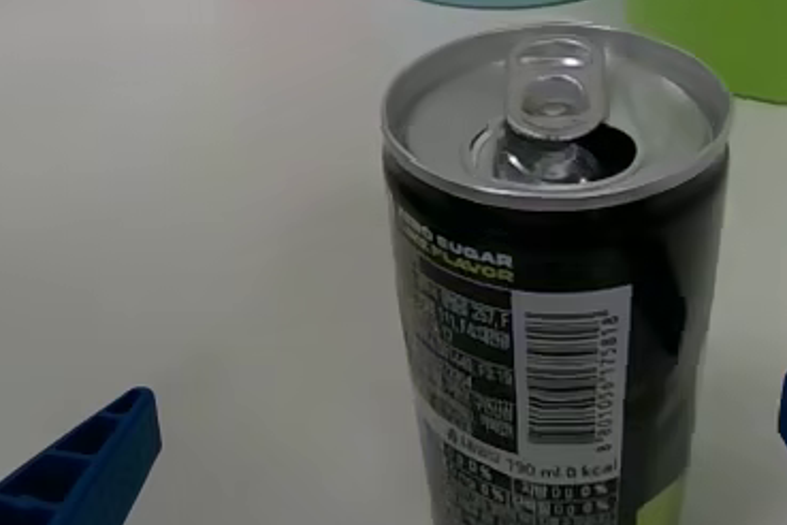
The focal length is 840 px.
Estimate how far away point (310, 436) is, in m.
0.204
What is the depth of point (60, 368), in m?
0.227
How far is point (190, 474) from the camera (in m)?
0.196
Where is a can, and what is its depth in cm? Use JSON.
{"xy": [557, 237], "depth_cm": 10.9}
